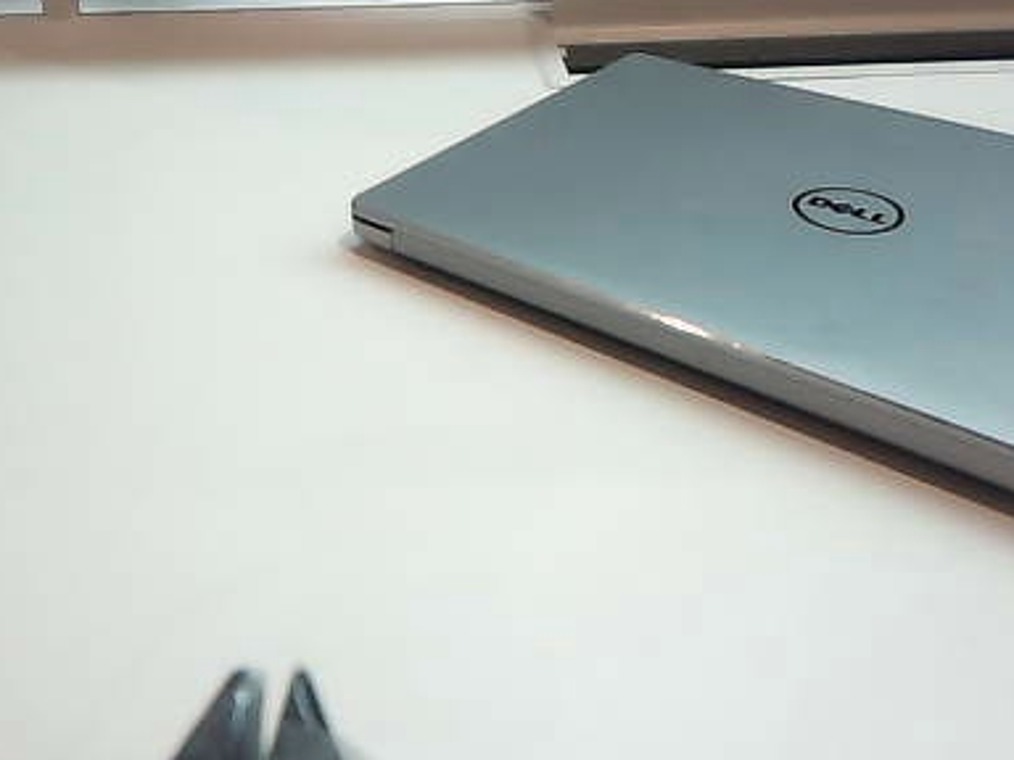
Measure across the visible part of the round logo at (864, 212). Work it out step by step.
Real span ≈ 4.1 cm
Endpoints: (796, 212), (904, 212)
Span in pixels = 904 - 796 = 108 px
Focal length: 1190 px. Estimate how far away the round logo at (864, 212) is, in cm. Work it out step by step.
Depth = focal length × real span / span in pixels = 1190 × 4.1 / 108 = 45.2 cm
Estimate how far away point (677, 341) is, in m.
0.399
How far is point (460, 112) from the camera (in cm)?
62.7
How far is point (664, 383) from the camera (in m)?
0.405
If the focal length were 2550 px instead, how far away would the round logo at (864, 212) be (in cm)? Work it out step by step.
Depth = focal length × real span / span in pixels = 2550 × 4.1 / 108 = 96.8 cm
